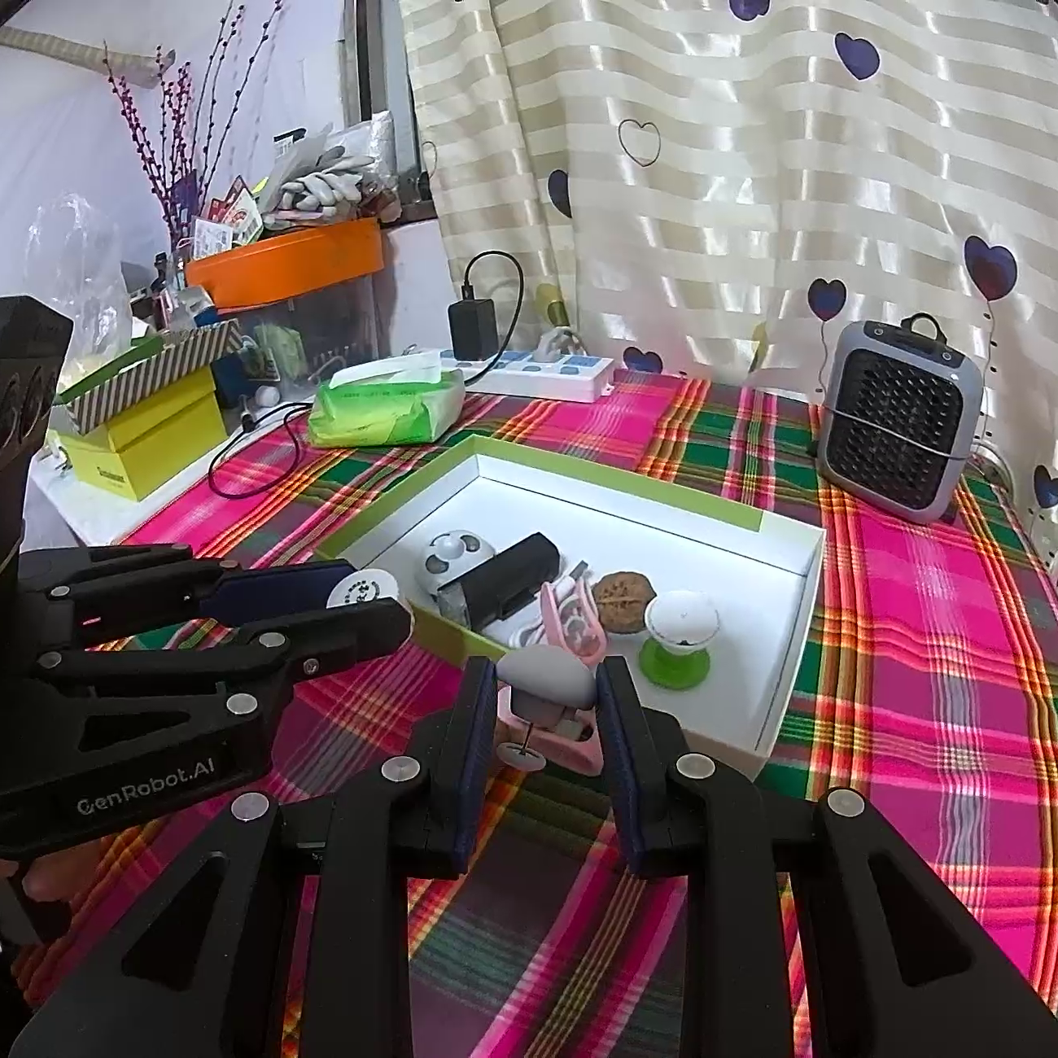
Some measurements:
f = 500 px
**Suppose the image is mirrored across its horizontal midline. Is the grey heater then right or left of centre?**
right

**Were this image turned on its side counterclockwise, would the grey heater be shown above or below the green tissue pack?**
above

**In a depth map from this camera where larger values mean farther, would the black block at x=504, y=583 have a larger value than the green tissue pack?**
no

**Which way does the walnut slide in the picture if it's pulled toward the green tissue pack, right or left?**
left

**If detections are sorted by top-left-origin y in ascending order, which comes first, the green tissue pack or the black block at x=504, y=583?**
the green tissue pack

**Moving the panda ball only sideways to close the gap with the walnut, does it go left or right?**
right

